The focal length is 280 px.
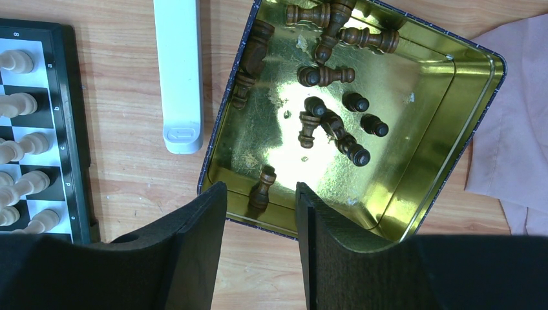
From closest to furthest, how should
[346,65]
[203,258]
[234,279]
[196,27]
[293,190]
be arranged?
[203,258] < [196,27] < [346,65] < [293,190] < [234,279]

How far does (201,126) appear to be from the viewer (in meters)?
0.218

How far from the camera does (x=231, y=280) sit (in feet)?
0.930

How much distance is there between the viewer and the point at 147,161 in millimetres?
244

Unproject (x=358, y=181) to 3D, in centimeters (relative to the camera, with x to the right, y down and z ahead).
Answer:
(8.0, 2.6, 25.5)

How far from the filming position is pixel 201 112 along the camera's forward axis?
21.7cm

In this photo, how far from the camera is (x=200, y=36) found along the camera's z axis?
0.678ft

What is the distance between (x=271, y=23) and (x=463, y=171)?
22.0 cm

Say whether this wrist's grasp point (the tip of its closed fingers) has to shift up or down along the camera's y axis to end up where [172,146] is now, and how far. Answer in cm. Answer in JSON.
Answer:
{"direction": "up", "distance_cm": 2.4}

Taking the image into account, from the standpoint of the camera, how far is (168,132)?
21.2 cm

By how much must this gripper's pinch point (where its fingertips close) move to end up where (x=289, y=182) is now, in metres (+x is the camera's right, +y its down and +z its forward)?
(0.022, 0.007, 0.105)

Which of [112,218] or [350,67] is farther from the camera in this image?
[112,218]

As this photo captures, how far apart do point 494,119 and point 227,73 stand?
0.214 meters

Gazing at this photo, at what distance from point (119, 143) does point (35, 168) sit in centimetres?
6.7

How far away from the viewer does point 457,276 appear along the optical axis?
0.100 ft

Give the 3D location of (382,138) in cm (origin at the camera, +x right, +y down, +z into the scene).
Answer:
(9.8, -1.3, 24.3)

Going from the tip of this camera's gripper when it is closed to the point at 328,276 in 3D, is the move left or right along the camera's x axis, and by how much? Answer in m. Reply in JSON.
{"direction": "right", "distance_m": 0.019}

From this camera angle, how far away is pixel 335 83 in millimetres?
228

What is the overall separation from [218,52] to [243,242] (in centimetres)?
17.6

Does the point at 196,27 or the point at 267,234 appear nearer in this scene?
the point at 196,27

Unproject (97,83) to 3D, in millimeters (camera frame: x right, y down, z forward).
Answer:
(-141, -57, 223)

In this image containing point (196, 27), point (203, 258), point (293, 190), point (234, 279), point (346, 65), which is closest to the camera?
point (203, 258)

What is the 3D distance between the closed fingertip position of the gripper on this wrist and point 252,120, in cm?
9.8

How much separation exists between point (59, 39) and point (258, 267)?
0.839 feet

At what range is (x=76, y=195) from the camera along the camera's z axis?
0.766ft

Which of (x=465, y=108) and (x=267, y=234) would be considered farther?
(x=267, y=234)

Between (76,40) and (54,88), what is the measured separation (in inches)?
1.61
